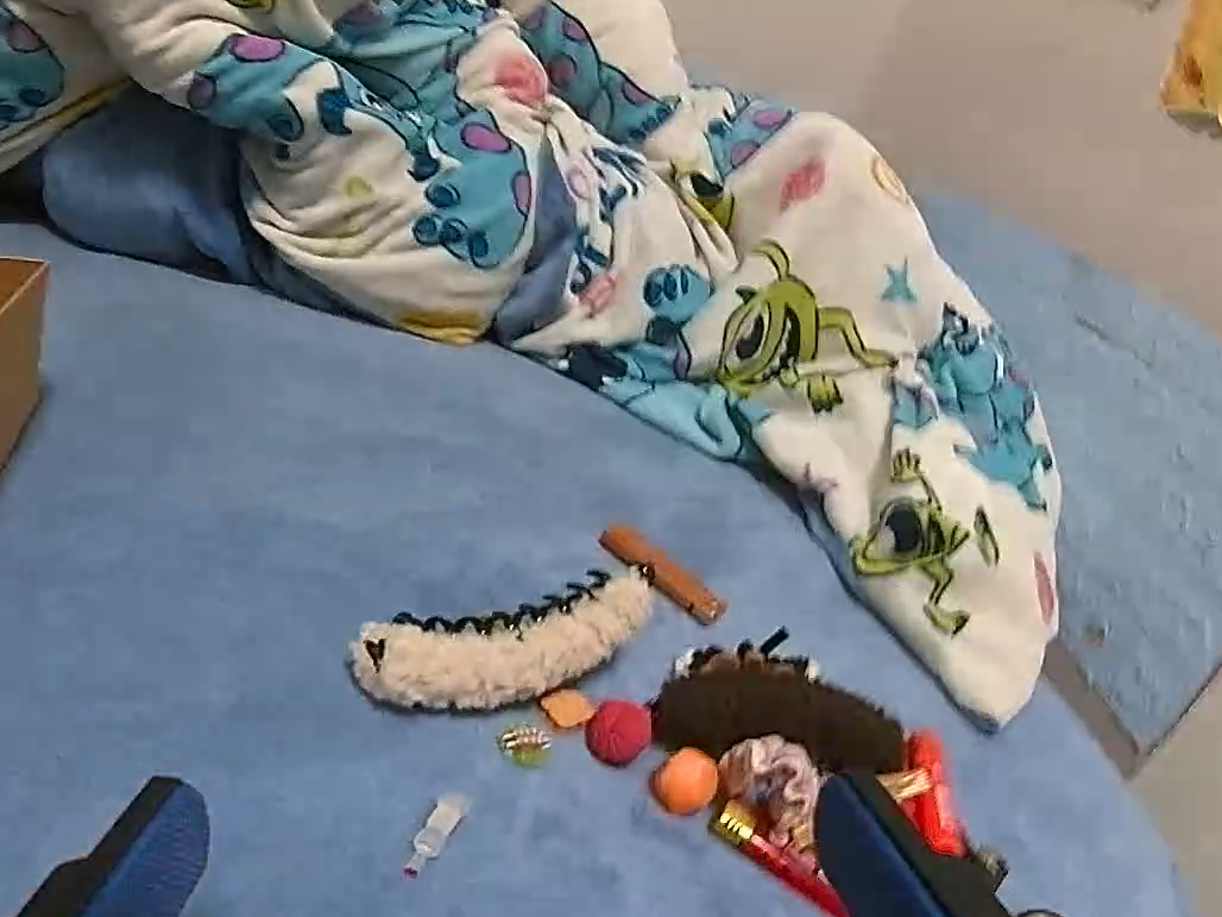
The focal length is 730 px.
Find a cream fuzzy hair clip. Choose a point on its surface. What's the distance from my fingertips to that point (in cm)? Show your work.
Where the fingertips would meet: at (511, 756), depth ≈ 13.1 cm
Cream fuzzy hair clip: at (503, 652), depth ≈ 26.4 cm
Forward = object depth - fingertip depth = 26.4 - 13.1 = 13.3 cm
Right of the fingertips ≈ -0.3 cm
Down from the fingertips ≈ -0.3 cm
Distance = sqrt(forward^2 + right^2 + down^2) = sqrt(13.3^2 + (-0.3)^2 + (-0.3)^2) = 13.3 cm
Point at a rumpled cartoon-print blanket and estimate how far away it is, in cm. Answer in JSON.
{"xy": [486, 149], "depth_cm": 54.4}
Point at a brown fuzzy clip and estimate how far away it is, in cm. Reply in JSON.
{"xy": [774, 710], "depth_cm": 28.2}
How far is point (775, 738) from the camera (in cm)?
25.7
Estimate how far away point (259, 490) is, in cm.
33.3
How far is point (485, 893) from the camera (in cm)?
20.8
